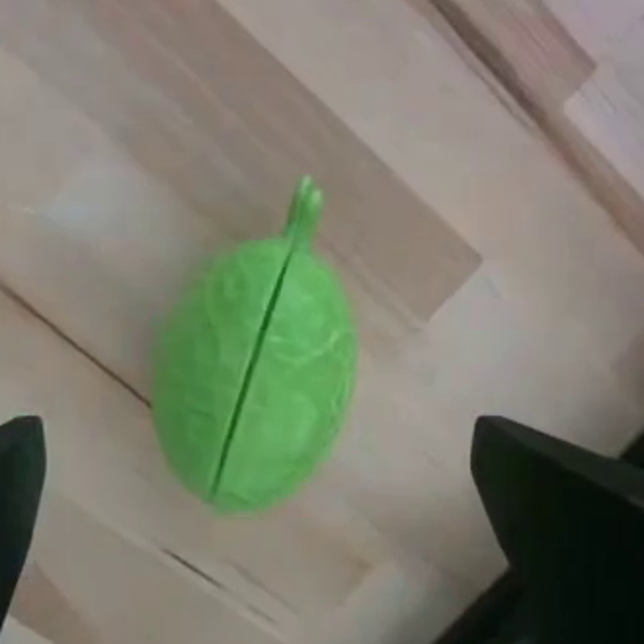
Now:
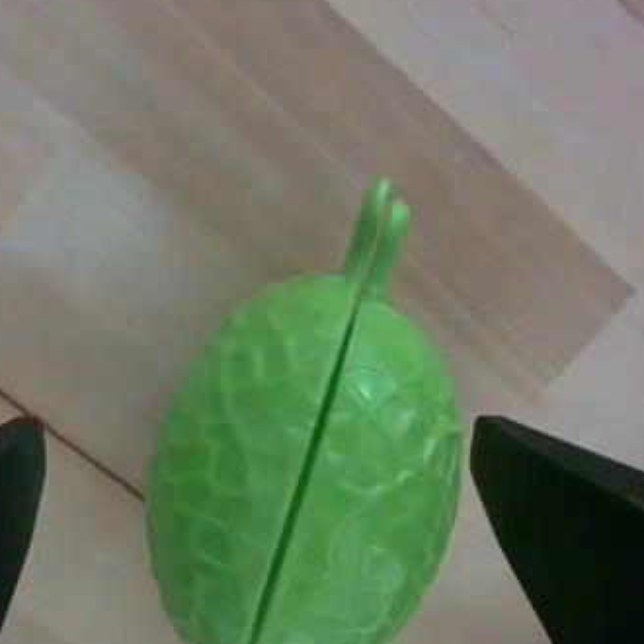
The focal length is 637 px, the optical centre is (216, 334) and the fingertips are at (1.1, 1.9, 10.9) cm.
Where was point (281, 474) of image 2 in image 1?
[241, 349]
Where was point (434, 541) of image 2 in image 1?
[336, 399]
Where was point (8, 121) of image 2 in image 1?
[59, 130]
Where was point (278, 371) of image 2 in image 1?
[241, 288]
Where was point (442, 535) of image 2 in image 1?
[342, 397]
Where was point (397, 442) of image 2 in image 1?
[314, 331]
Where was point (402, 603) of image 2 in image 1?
[317, 437]
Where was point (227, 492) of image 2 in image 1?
[208, 364]
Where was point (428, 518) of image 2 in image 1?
[333, 383]
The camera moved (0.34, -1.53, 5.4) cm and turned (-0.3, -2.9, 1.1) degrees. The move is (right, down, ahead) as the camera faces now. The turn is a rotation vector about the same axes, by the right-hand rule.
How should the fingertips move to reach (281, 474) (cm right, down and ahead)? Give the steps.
In image 1: (241, 349)
Lens distortion: small
With the camera's turn undone = (241, 349) rotated by (0.3, 2.9, -1.1) degrees = (274, 345)
Shift in y = 345 - 474 = -129 px
Pixels from centre = 345 - 334 = 11 px
Depth = (focal length × move down - pixels from centre × move ahead) / shift = (637 × (-1.53) - 11 × 5.4) / (-129) = (-974.61 - 59.4) / (-129) = -1034.01 / (-129) = 8.0 cm
Right of the camera = (x - centre x) × depth / focal length = (281 - 216) × 8.0 / 637 = 0.8 cm
Down from the camera = (y - centre y) × depth / focal length = (474 - 334) × 8.0 / 637 = 1.8 cm
Offset = (right, down, depth) - fingertips = (0.8, 1.8, 8.0) - (1.1, 1.9, 10.9) = (-0.3, -0.1, -2.9) cm
Is that point where the fingertips would close? maybe
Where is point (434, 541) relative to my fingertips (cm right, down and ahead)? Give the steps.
In image 1: (336, 399)
Lens distortion: small
With the camera's turn undone = (336, 399) rotated by (0.3, 2.9, -1.1) degrees = (371, 394)
Shift in y = 394 - 541 = -147 px
Pixels from centre = 394 - 334 = 60 px
Depth = (focal length × move down - pixels from centre × move ahead) / shift = (637 × (-1.53) - 60 × 5.4) / (-147) = (-974.61 - 324) / (-147) = -1298.61 / (-147) = 8.8 cm
Right of the camera = (x - centre x) × depth / focal length = (434 - 216) × 8.8 / 637 = 3.0 cm
Down from the camera = (y - centre y) × depth / focal length = (541 - 334) × 8.8 / 637 = 2.9 cm
Offset = (right, down, depth) - fingertips = (3.0, 2.9, 8.8) - (1.1, 1.9, 10.9) = (1.9, 1.0, -2.1) cm
Is that point where the fingertips would close? maybe
